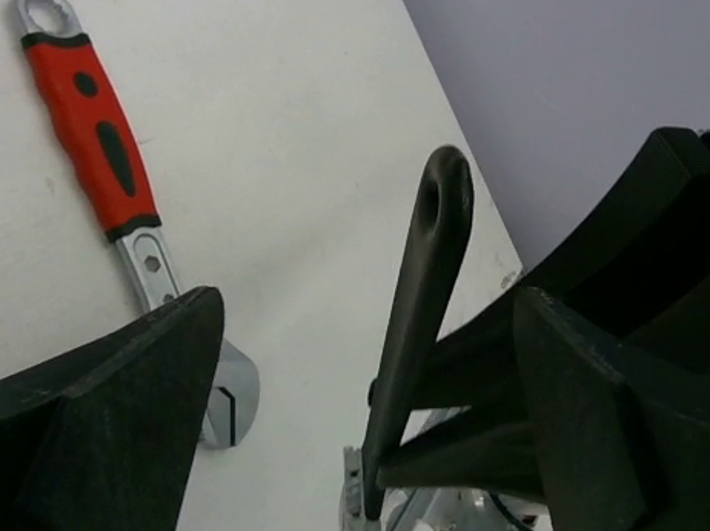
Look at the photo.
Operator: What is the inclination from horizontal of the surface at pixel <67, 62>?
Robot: approx. 3 deg
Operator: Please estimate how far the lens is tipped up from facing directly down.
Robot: approx. 52 deg
